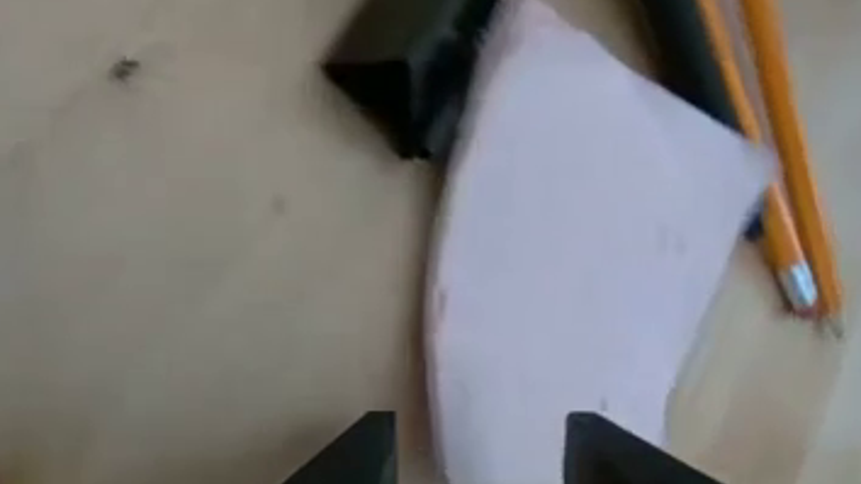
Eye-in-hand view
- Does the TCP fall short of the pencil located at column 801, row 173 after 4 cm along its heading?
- yes
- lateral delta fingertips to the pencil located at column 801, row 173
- right by 0.086 m
